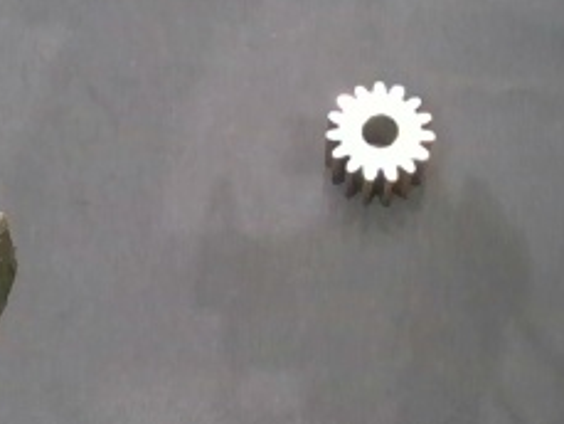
How far into the scene is the smaller gear located at 380,136, counting from the camera?
1. 32.3 cm
2. 17.0 cm
Answer:
1
Would the smaller gear located at 380,136 go between two walls 2 cm apart?
1. No
2. Yes
Answer:
1
